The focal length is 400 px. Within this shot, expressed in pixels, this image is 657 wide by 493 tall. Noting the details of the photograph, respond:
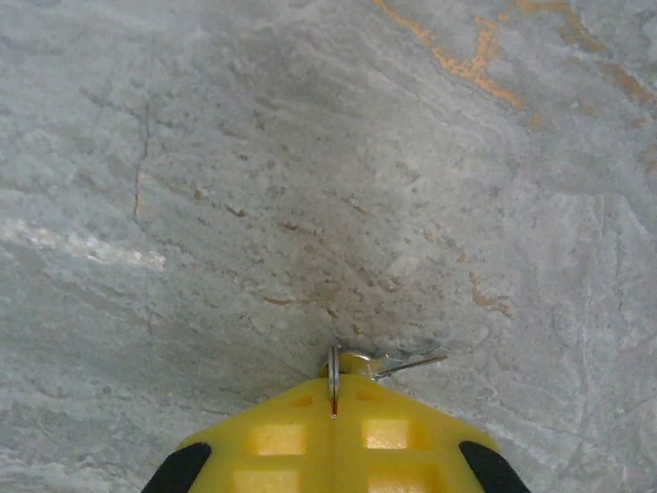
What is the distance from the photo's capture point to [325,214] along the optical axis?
0.262ft

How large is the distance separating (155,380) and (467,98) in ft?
0.289

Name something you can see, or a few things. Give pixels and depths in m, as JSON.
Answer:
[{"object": "key", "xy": [398, 362], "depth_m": 0.094}]

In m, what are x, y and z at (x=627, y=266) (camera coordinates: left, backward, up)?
(-0.069, -0.092, -0.005)

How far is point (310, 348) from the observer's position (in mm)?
91

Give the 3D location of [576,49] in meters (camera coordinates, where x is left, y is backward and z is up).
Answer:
(-0.046, -0.074, 0.037)

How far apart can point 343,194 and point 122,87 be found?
0.043m

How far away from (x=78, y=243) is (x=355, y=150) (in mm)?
56

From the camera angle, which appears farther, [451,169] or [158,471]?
[451,169]

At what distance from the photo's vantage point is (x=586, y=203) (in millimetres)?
86

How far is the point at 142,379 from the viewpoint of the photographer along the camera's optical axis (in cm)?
8.8

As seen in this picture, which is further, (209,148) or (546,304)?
(546,304)

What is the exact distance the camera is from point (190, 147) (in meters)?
0.073

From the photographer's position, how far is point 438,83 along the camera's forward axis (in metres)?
0.074

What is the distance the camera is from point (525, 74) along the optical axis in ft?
0.245

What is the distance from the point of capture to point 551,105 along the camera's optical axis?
7.7cm
